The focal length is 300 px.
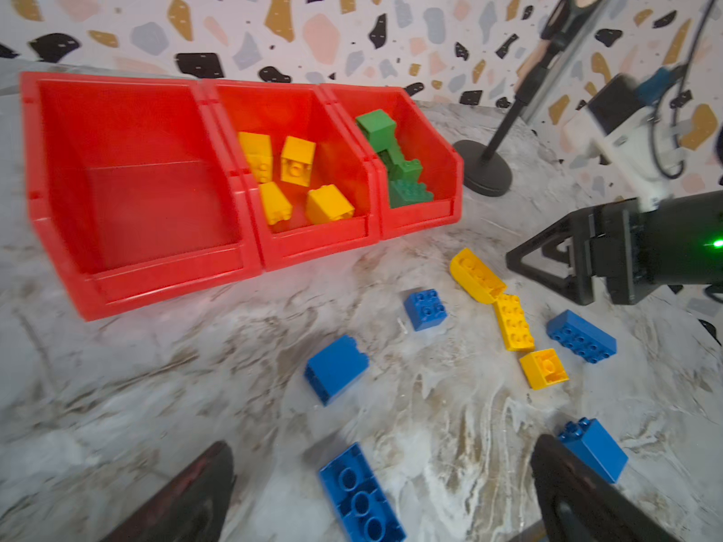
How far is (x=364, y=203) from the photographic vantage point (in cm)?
31.2

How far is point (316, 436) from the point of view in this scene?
0.758 ft

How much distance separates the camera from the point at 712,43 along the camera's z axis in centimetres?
45.0

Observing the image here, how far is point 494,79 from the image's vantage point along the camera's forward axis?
62.9 cm

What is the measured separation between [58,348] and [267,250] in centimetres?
15.4

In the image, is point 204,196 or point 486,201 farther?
point 486,201

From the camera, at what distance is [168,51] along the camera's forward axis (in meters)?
0.432

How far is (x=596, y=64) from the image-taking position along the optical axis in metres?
0.590

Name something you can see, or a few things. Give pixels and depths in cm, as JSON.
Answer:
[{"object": "upturned blue oblong brick", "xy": [360, 497], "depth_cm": 20.0}]

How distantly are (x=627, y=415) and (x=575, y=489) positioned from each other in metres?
0.358

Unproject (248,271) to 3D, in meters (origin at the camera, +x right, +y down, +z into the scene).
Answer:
(-0.093, 0.001, 0.261)

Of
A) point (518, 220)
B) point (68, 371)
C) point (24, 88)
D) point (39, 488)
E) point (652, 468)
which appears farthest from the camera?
point (518, 220)

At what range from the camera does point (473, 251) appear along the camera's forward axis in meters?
0.391

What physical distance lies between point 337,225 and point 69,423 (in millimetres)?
230

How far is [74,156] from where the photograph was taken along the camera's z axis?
288mm

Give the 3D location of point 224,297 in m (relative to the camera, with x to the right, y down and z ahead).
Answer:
(-0.119, 0.023, 0.275)

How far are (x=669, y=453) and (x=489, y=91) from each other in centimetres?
64.5

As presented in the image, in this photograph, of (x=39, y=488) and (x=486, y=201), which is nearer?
(x=39, y=488)
